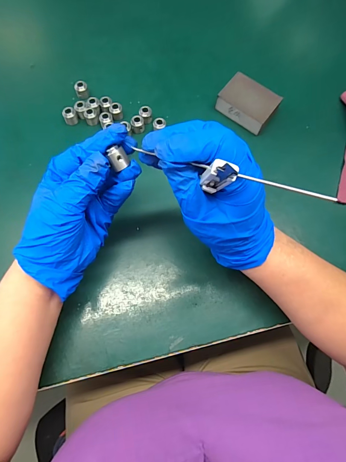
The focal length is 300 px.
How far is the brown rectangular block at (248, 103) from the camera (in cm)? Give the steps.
Endpoints: (223, 87), (270, 117)
True size ≈ 7.1 cm
Size in pixels = √((270 − 223)² + (117 − 87)²) = 56 px
Depth = focal length × true size / size in pixels = 300 × 7.1 / 56 = 38.0 cm
